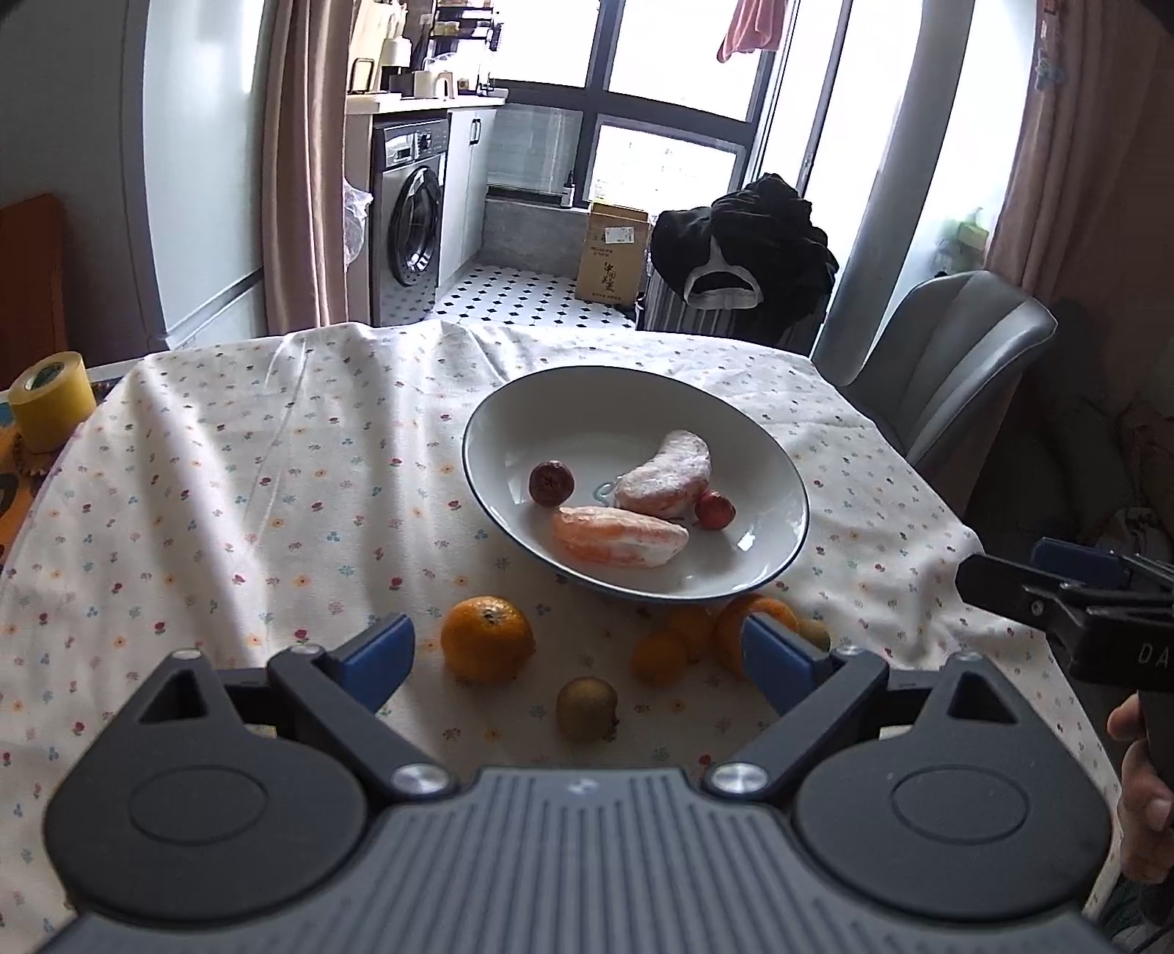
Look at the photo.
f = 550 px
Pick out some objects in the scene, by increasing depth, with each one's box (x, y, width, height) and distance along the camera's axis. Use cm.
1. orange fruit: [440, 596, 96, 88]; 21.9 cm
2. orange fruit: [630, 630, 58, 58]; 24.0 cm
3. orange fruit: [713, 594, 86, 84]; 24.8 cm
4. orange fruit: [666, 605, 48, 58]; 25.4 cm
5. peeled orange segment: [552, 506, 137, 62]; 28.2 cm
6. red grape: [528, 461, 47, 46]; 30.8 cm
7. red grape: [694, 489, 42, 42]; 31.6 cm
8. peeled orange segment: [613, 430, 99, 89]; 32.1 cm
9. white bowl: [462, 366, 347, 236]; 37.8 cm
10. gray chair: [840, 271, 217, 210]; 96.3 cm
11. pink curtain: [261, 0, 93, 334]; 103.0 cm
12. black jacket: [650, 174, 189, 170]; 108.4 cm
13. washing machine: [370, 117, 78, 210]; 142.8 cm
14. cardboard box: [576, 202, 74, 103]; 238.4 cm

